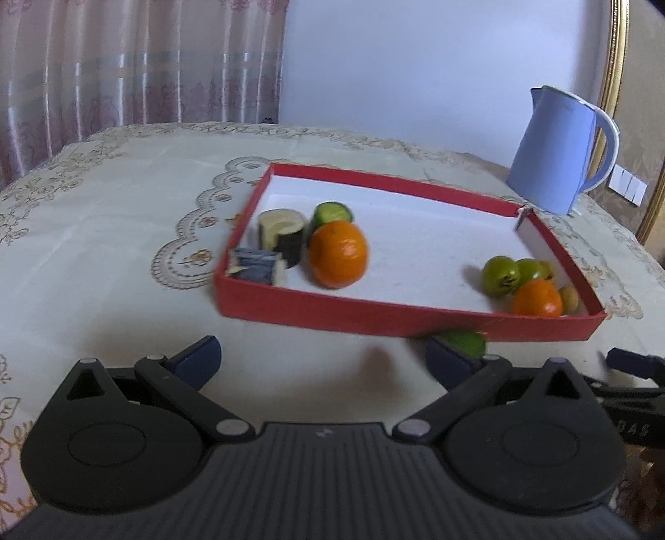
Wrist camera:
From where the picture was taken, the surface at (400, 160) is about 50 centimetres away.
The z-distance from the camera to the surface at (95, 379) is 7 centimetres.
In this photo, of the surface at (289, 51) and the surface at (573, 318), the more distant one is the surface at (289, 51).
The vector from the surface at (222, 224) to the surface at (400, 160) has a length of 35 centimetres.
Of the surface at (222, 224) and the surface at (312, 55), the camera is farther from the surface at (312, 55).
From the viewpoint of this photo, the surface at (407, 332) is 18 centimetres away.
